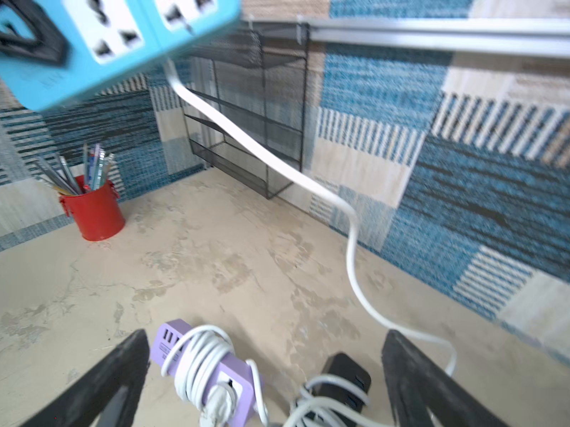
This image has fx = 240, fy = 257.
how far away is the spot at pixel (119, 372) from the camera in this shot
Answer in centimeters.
7.4 centimeters
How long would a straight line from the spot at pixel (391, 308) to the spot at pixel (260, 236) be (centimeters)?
29.5 centimeters
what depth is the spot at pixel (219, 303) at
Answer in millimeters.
426 millimeters
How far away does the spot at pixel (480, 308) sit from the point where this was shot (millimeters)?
470 millimeters
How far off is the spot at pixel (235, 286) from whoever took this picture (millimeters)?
457 millimeters
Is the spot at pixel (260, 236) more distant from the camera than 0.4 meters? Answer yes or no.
Yes
